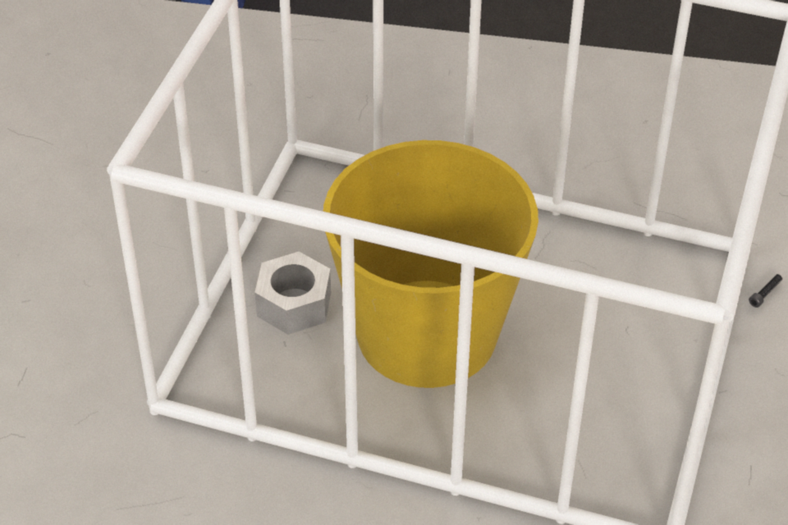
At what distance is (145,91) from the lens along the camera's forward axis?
86.5 centimetres

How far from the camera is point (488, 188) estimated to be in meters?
0.72

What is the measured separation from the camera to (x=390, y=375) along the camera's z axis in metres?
0.73

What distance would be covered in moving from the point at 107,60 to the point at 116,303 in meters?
0.18

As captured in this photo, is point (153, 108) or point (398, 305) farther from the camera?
point (398, 305)

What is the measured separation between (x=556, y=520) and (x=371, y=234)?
0.550ft

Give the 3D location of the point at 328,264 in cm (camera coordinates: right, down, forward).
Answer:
(-3.1, 0.1, 78.0)

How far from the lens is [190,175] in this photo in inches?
27.10

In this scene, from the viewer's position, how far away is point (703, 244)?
2.574 feet

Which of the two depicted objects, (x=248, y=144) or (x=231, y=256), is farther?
(x=248, y=144)

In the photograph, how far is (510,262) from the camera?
57.8 cm

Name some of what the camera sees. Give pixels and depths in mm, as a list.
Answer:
- nut (289, 278): 764 mm

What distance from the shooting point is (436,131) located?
844 mm

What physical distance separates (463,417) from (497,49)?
299mm

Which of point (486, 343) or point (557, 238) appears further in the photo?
point (557, 238)

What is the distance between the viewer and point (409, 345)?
700 millimetres

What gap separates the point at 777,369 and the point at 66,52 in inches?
16.32

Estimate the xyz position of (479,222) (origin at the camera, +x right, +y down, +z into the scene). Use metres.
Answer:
(0.039, -0.018, 0.737)
